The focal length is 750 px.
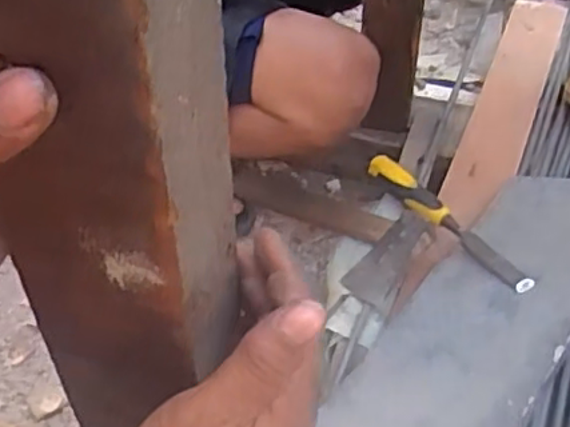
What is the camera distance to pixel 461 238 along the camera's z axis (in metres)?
0.819

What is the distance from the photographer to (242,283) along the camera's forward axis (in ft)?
1.081

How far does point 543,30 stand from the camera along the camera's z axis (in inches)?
45.03

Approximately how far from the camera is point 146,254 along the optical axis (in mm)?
257

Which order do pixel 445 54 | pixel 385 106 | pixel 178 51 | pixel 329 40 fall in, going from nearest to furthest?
pixel 178 51 < pixel 329 40 < pixel 385 106 < pixel 445 54

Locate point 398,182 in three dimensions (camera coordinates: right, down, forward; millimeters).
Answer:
(130, -36, 873)

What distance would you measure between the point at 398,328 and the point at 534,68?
0.538m

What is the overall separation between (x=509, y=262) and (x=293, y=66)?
0.301 m

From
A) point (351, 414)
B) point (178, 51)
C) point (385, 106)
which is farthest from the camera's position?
point (385, 106)

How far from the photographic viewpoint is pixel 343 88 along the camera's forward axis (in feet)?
2.555

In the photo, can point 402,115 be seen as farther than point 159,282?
Yes

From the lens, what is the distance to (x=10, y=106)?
20.7 centimetres

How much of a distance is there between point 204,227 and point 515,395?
468 millimetres

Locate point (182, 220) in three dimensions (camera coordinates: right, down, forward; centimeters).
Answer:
(-3.4, 0.2, 24.8)

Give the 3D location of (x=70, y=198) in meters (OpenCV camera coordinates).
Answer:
(-0.072, -0.005, 0.250)

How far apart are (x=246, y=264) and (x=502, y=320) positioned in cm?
46.5

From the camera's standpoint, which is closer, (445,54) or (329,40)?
(329,40)

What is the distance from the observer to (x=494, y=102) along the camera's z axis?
1.086 m

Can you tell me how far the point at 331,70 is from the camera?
0.779 m

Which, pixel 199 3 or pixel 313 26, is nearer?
pixel 199 3

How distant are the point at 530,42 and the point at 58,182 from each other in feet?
3.371

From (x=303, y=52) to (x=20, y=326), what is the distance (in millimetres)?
474

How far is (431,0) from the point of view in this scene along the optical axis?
4.883 ft
